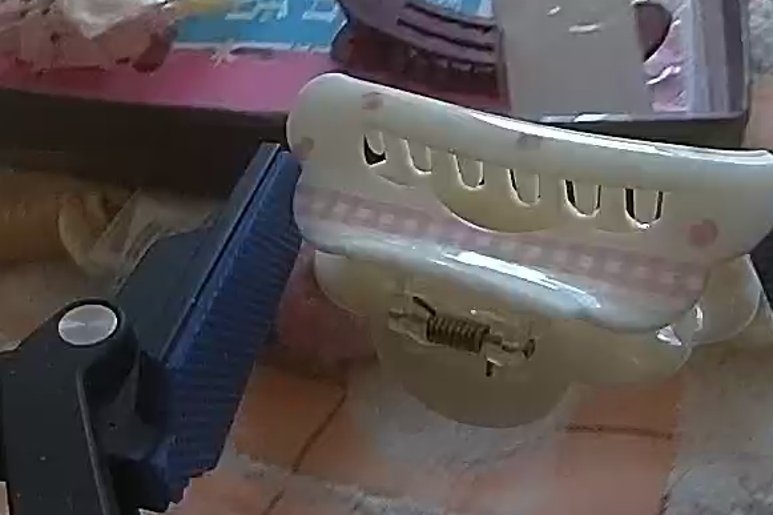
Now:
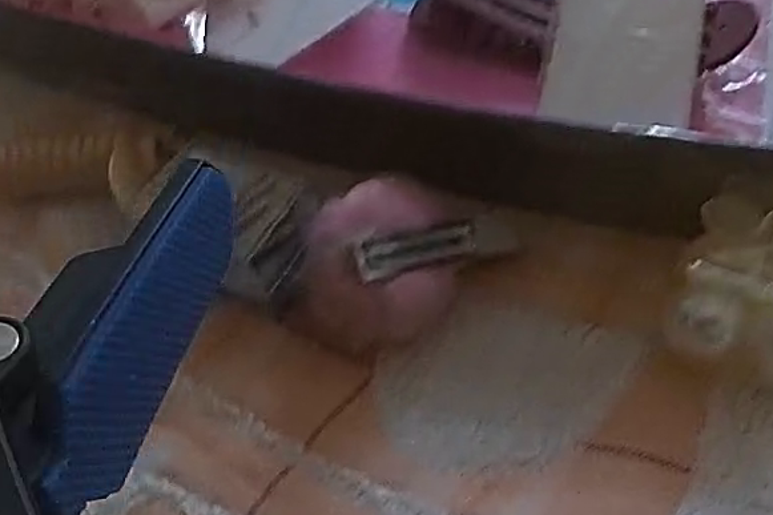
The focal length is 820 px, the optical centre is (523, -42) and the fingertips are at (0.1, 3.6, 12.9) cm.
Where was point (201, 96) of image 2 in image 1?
[142, 150]
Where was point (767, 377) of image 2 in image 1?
[734, 340]
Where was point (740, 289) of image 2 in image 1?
[693, 256]
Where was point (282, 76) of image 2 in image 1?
[229, 113]
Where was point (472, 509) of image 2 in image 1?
[469, 503]
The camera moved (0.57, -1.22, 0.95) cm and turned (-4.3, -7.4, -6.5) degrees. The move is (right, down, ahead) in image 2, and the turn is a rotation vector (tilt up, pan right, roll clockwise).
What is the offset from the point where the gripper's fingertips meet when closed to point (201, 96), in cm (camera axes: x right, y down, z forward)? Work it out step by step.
Same point in image 1: (142, 150)
Lens distortion: too large to triangulate
Depth by eye: about 21.5 cm
Right of the camera: about -9.0 cm
Down from the camera: about 3.9 cm
Offset = (right, down, depth) - fingertips = (-9.0, 3.9, 21.5) - (0.1, 3.6, 12.9) = (-9.1, 0.3, 8.6) cm
Would the fingertips close on that exact spot? no
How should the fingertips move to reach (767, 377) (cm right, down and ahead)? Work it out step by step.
Same point in image 1: (734, 340)
Lens distortion: too large to triangulate
Depth by eye: about 15.6 cm
Right of the camera: about 5.3 cm
Down from the camera: about 9.1 cm
Offset = (right, down, depth) - fingertips = (5.3, 9.1, 15.6) - (0.1, 3.6, 12.9) = (5.2, 5.5, 2.7) cm
Would the fingertips close on that exact spot? no
